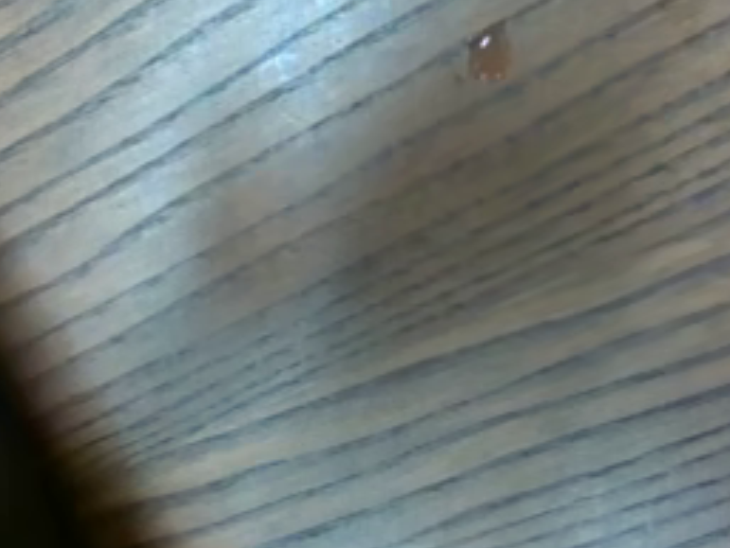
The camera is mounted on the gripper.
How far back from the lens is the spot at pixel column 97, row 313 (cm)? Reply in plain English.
The spot at pixel column 97, row 313 has a depth from the camera of 20.7 cm.

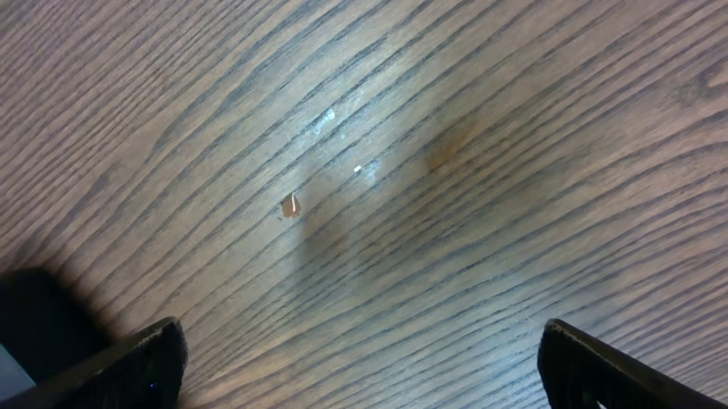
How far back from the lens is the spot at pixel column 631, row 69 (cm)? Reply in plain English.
The spot at pixel column 631, row 69 has a depth from the camera of 14.8 cm.

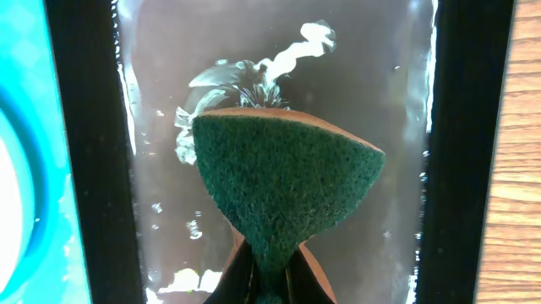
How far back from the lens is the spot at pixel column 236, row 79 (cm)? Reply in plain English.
The spot at pixel column 236, row 79 has a depth from the camera of 15.0 cm.

